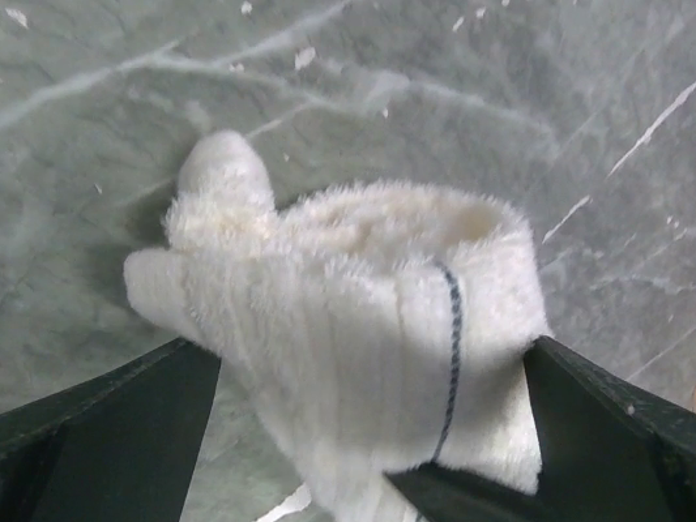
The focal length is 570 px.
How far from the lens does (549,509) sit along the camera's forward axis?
14.7cm

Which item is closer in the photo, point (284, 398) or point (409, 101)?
point (284, 398)

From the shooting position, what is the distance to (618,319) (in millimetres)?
316

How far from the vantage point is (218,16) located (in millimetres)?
141

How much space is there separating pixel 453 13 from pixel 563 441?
0.13 m

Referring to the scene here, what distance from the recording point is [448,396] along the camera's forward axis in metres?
0.13

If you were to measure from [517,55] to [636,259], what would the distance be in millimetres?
160

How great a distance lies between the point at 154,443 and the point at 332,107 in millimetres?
102

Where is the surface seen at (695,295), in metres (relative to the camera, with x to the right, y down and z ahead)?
(0.231, 0.023, 0.355)

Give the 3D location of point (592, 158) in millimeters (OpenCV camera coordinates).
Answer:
(105, -44, 236)

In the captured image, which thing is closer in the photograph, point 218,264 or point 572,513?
point 572,513

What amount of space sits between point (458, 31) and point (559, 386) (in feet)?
0.38

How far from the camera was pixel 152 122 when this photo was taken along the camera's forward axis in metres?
0.14

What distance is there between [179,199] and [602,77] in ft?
0.55

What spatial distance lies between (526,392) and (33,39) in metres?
0.14

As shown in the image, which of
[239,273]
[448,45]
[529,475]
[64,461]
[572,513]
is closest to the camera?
[64,461]

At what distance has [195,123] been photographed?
15.0cm

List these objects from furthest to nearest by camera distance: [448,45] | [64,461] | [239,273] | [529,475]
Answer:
[448,45], [529,475], [239,273], [64,461]

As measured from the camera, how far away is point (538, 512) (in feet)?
0.48

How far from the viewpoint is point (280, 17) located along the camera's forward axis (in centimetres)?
14.8

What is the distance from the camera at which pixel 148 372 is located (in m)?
0.11

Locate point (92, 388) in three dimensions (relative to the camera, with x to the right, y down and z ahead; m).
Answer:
(-0.046, 0.023, 0.105)
